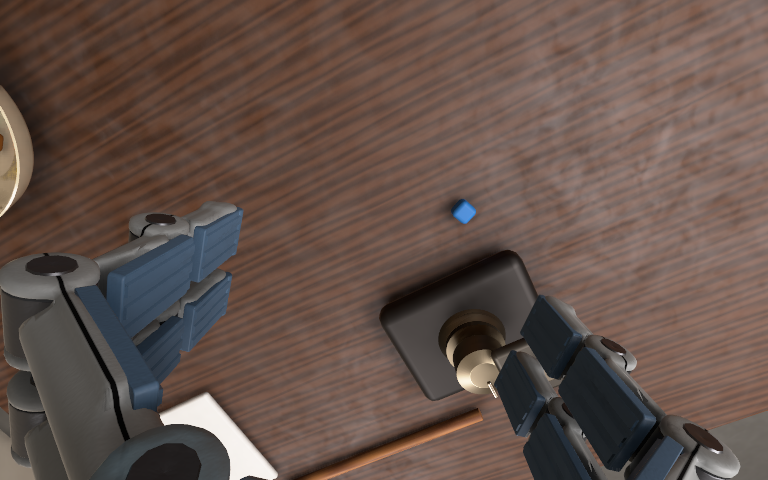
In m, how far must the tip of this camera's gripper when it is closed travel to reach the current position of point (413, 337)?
0.38

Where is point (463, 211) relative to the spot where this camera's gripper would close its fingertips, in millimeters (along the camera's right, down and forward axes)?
(106, -63, 321)

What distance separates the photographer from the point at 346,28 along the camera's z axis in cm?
42.1

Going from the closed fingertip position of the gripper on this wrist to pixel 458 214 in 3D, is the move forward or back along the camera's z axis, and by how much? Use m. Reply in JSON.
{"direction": "forward", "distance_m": 0.322}

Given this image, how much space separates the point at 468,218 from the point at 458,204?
0.02 meters

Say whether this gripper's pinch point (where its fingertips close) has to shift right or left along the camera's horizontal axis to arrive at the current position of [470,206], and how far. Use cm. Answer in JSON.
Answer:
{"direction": "right", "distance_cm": 11.6}

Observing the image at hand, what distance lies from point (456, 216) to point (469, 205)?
0.072 ft

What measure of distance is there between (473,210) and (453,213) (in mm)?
26

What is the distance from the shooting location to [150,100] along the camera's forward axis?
0.45 metres

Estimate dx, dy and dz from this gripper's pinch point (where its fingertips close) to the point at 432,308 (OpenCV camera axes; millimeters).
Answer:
(69, 69, 346)

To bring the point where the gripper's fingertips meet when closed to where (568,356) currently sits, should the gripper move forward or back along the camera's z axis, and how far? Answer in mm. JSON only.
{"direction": "back", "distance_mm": 26}

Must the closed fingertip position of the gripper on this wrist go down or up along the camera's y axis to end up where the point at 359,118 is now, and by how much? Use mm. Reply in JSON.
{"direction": "up", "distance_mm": 181}

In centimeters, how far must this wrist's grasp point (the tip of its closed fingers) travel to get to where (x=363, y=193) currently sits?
35.2

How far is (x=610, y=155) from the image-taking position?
0.46m

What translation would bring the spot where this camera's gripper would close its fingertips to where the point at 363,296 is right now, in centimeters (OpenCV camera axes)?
(-2.9, 6.0, 39.3)

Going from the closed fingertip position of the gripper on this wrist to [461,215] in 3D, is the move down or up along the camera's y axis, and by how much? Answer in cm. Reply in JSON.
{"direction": "up", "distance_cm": 5.8}

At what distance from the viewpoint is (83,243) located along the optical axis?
1.701 ft

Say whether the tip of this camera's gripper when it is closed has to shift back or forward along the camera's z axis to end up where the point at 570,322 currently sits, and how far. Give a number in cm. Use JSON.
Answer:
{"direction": "back", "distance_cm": 2.2}

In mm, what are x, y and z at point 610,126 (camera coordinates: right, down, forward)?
(288, -144, 452)

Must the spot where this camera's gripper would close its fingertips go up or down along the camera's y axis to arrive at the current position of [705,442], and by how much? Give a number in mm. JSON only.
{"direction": "down", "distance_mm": 20}
